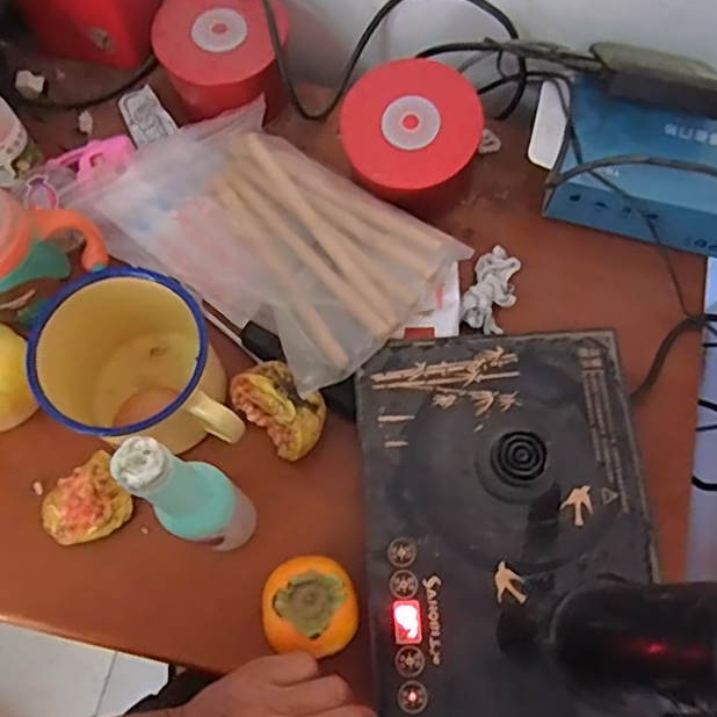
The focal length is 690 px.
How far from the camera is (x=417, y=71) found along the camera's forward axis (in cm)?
52.8

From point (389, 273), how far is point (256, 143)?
16.2 cm

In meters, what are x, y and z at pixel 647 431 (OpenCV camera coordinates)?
(0.211, 0.053, 0.499)

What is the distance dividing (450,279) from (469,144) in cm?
9.9

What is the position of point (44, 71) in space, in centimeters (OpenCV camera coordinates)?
(-27.8, -25.5, 62.8)

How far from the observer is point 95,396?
0.520 m

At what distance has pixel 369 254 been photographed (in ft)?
1.639

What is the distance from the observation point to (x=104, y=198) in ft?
1.734

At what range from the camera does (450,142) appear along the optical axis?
0.513 m

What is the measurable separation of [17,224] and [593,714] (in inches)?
18.26

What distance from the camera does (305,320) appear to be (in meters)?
0.478

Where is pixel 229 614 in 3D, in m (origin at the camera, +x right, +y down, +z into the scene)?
(-0.089, 0.175, 0.474)

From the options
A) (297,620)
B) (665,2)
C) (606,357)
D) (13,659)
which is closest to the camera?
(297,620)

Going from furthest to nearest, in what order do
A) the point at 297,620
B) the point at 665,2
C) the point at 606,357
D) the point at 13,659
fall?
the point at 13,659 > the point at 665,2 > the point at 606,357 > the point at 297,620

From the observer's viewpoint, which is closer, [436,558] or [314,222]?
[436,558]

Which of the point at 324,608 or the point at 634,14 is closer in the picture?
the point at 324,608

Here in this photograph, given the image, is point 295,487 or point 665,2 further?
point 665,2

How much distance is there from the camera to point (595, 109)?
21.42 inches

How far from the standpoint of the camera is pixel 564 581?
426mm

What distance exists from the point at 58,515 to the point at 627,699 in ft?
1.257

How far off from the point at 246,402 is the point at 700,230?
1.210 ft

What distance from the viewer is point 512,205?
580mm

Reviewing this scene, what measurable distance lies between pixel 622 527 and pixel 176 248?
1.238 feet
